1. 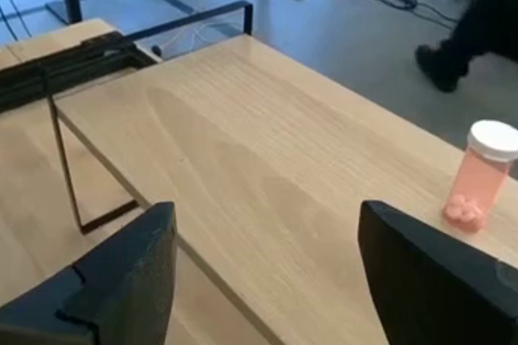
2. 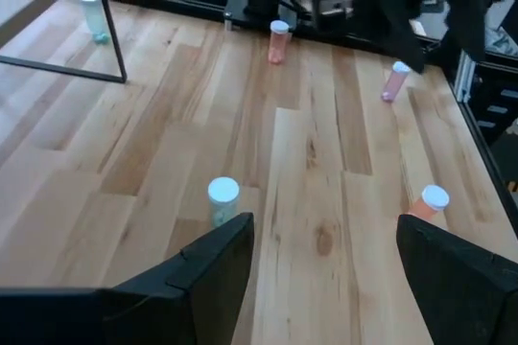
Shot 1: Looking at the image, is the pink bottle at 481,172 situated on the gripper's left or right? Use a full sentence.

To grasp the pink bottle at 481,172, the jaws have to slide right.

